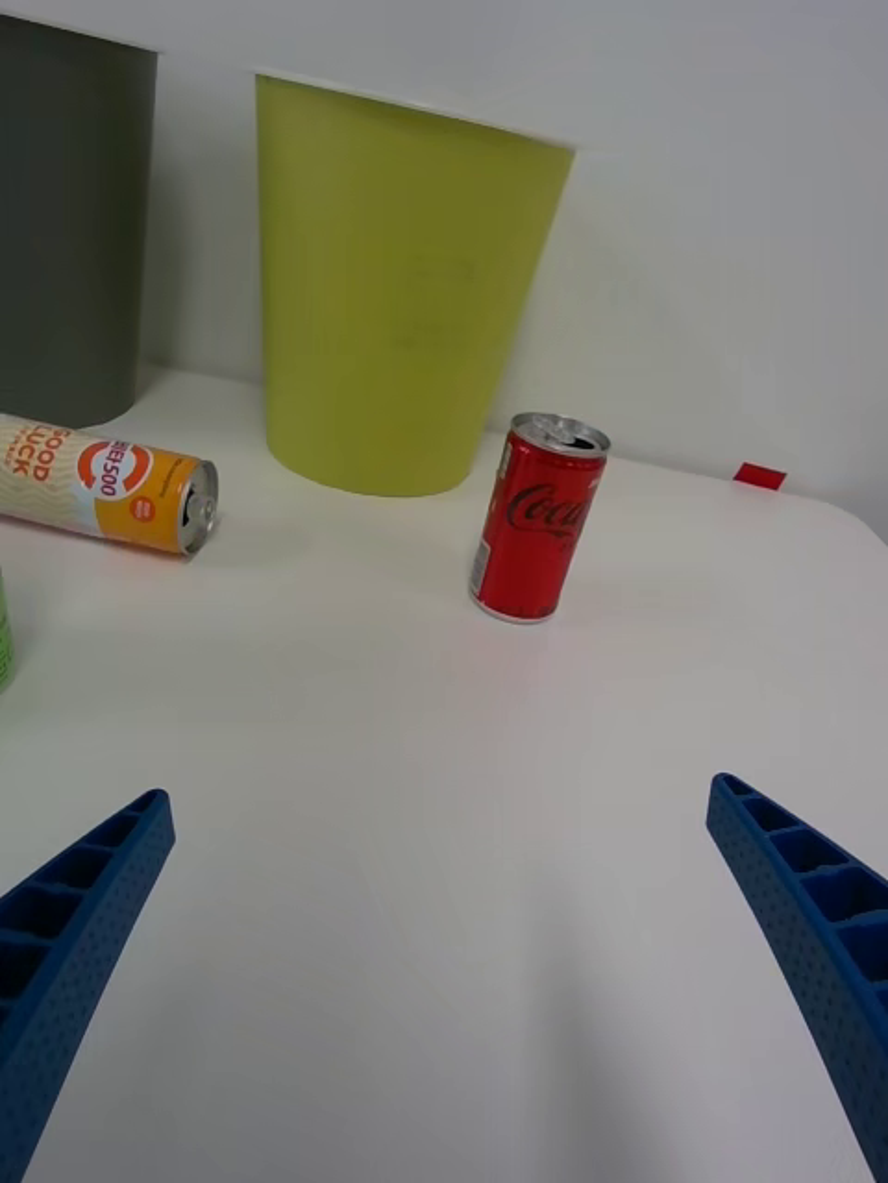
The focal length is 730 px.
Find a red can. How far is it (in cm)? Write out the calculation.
Position in the image: (537, 518)
Opposite edges: (512, 620), (564, 416)
Size in pixels = √((564 - 512)² + (620 - 416)²) = 211 px
Actual size ≈ 11.2 cm
Distance = focal length × actual size / size in pixels = 730 × 11.2 / 211 = 38.7 cm
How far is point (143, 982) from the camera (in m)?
0.21
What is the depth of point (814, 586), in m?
0.51
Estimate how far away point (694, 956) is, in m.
0.25
